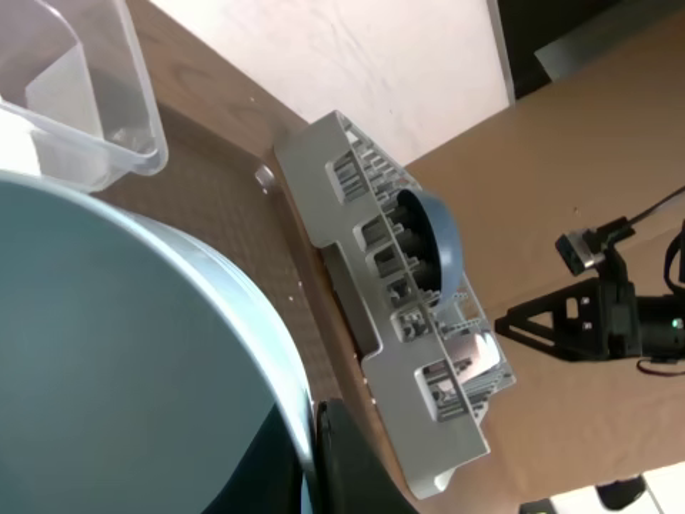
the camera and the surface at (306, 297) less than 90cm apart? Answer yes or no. Yes
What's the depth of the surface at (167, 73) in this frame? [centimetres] I'd say 47.2cm.
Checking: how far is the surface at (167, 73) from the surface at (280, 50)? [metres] 0.242m
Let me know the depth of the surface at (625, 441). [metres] About 0.965m.
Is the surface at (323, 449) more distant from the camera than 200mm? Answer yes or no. No
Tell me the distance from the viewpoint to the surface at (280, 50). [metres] Estimated at 0.668m.
